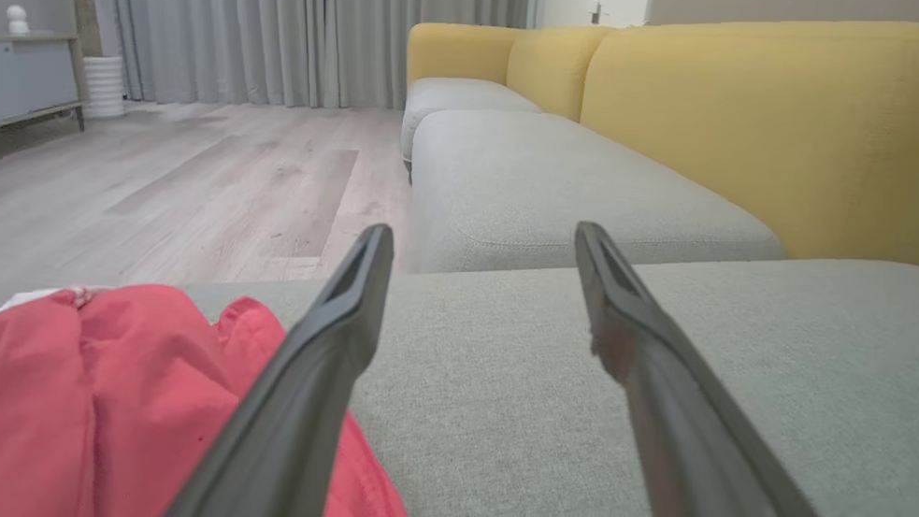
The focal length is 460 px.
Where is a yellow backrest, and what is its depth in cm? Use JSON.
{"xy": [840, 122], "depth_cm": 69.1}
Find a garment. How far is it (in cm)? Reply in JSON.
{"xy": [89, 387], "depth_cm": 18.1}
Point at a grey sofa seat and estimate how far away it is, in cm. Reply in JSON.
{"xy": [521, 174], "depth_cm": 83.1}
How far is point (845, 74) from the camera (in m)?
0.693
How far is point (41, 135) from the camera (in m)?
2.221
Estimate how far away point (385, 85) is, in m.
3.559
